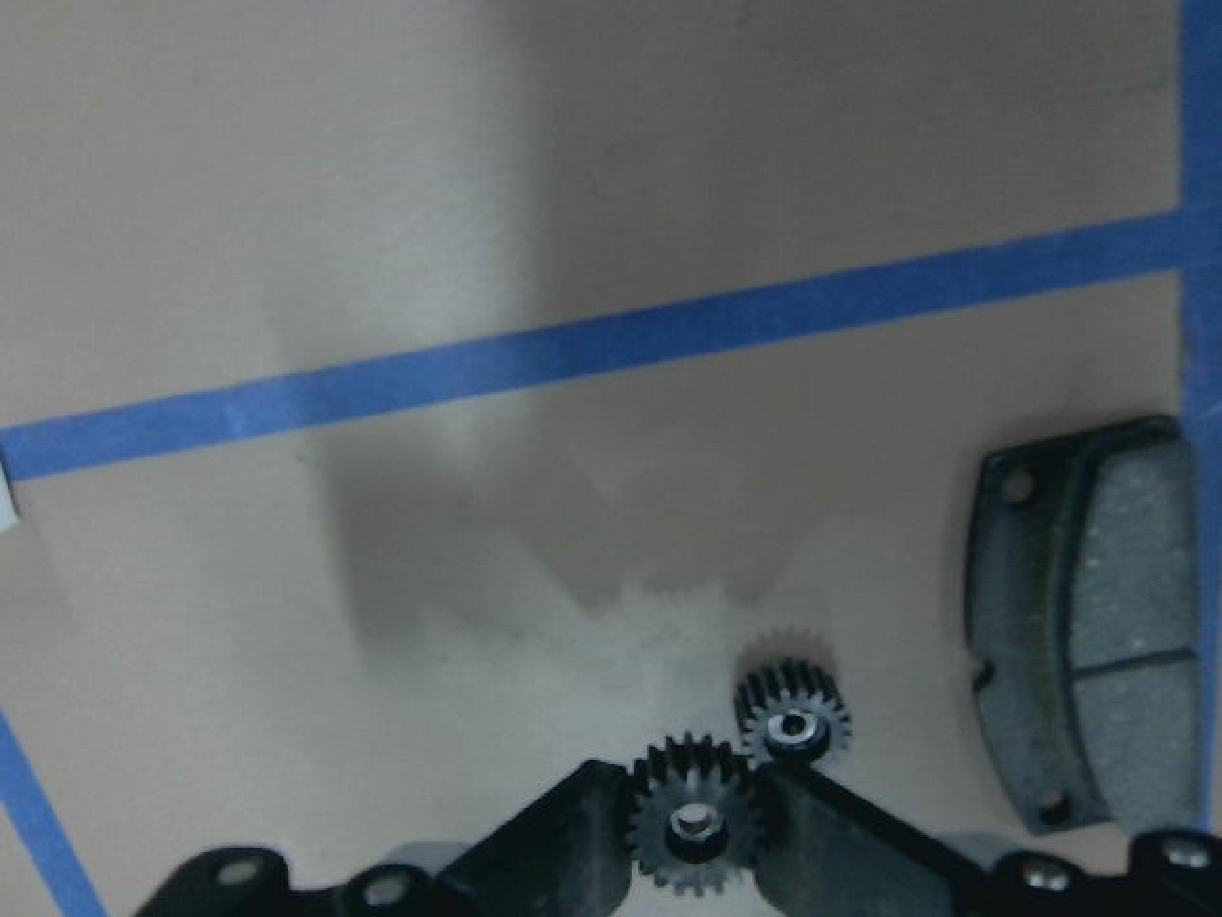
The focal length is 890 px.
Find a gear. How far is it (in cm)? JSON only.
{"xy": [690, 774], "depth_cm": 13.6}
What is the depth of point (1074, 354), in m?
0.155
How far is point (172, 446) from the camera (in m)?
0.156
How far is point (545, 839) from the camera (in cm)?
11.3
